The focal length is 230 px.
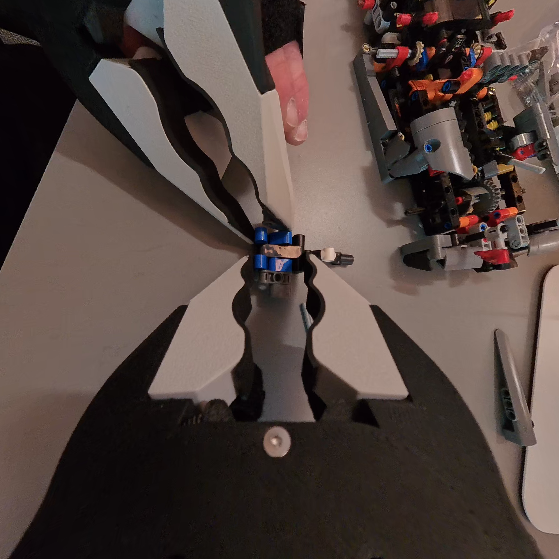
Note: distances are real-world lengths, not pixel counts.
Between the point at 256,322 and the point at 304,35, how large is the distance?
22.0cm

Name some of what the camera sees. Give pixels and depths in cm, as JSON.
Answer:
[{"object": "black axle", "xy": [346, 260], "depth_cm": 16.4}, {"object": "white tray", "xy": [544, 423], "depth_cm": 19.9}, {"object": "grey curved panel", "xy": [514, 393], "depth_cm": 18.5}]

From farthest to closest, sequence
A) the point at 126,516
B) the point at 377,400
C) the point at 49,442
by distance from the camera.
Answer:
the point at 49,442 → the point at 377,400 → the point at 126,516

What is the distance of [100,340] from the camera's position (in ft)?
0.437

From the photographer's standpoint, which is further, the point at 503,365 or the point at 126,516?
the point at 503,365

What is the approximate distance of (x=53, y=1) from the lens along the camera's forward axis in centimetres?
8.4

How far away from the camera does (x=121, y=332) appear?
13.6 cm

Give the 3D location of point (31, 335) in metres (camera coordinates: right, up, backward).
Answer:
(-0.133, -0.030, -0.126)

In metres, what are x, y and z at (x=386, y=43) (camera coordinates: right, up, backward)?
(0.078, 0.172, -0.170)

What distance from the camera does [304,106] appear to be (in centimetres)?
12.1

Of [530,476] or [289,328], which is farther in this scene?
[530,476]

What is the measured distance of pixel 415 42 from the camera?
0.168m

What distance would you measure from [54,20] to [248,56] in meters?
0.077

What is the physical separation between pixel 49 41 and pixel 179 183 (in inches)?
2.66

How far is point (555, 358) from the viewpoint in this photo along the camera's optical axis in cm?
20.8

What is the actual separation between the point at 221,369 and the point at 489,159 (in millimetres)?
220

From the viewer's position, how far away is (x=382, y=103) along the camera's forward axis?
0.174 metres

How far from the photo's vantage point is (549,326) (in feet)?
0.688
